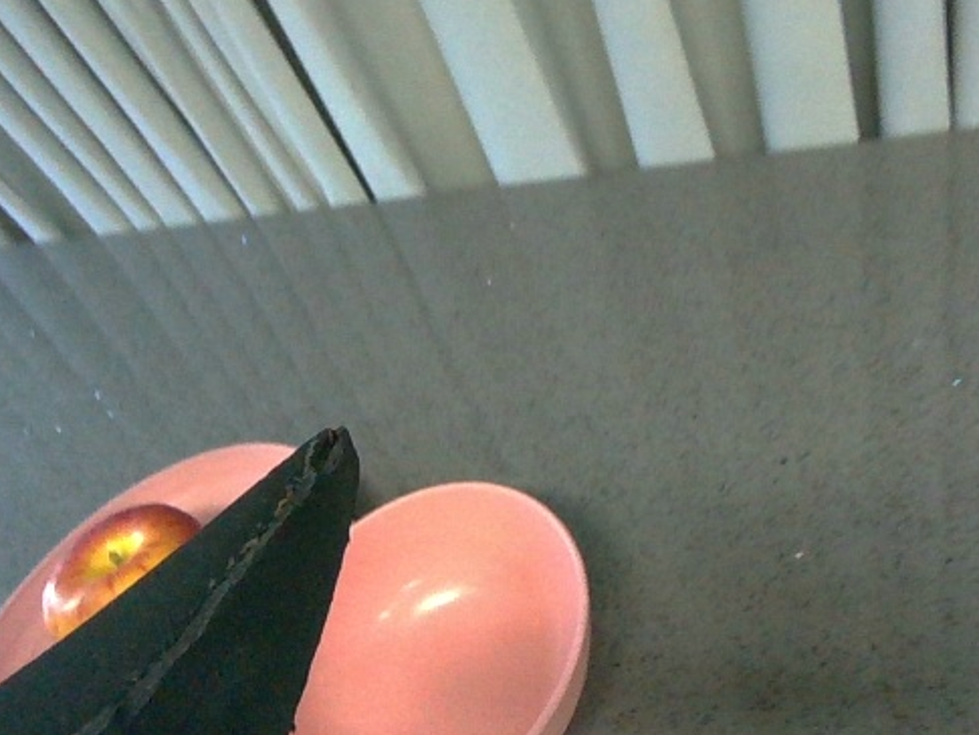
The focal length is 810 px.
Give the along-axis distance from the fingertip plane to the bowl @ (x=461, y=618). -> 154 millimeters
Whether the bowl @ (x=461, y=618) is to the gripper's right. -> No
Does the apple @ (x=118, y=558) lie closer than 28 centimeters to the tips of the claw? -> No
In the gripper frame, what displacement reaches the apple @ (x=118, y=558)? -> 226 millimeters left, 230 millimeters down, 172 millimeters forward
